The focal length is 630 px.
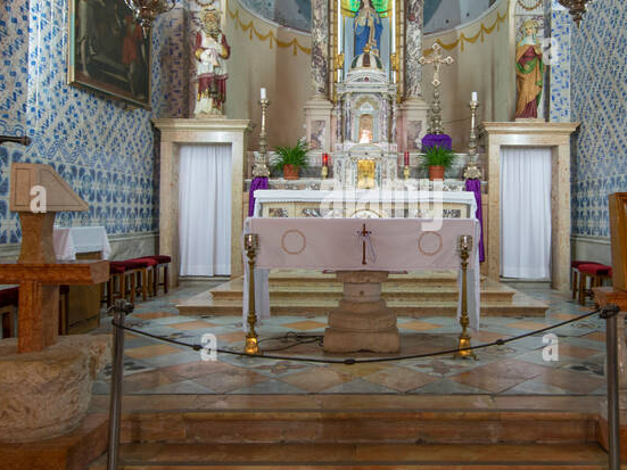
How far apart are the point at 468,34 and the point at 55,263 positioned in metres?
10.9

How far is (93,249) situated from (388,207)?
11.3 ft

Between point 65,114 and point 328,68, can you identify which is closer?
point 65,114

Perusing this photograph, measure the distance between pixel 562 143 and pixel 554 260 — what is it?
74.3 inches

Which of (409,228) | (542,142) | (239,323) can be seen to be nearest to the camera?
(409,228)

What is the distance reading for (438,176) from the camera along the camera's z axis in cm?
1024

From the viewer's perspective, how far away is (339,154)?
10807mm

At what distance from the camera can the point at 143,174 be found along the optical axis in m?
9.86

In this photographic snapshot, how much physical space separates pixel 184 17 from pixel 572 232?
718 cm

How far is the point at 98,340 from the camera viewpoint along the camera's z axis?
326cm

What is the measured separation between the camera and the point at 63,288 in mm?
5534

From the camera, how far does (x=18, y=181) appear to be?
3.09 metres

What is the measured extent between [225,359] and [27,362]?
2043 millimetres

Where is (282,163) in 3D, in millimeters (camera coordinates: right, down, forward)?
(-436, -1146, 10331)

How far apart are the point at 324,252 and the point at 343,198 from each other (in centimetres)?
243

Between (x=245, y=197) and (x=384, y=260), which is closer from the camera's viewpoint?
(x=384, y=260)

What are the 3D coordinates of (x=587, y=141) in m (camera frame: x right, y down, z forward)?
(4.25, -1.44, 9.36)

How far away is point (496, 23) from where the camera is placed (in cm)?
1136

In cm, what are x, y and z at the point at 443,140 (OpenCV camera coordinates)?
(229, -163, 1077)

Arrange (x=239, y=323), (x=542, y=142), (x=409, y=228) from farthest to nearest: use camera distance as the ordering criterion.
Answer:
(x=542, y=142) → (x=239, y=323) → (x=409, y=228)

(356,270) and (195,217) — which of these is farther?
(195,217)

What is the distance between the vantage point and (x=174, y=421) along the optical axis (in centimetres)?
365

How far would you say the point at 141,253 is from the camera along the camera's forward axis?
9.77 metres
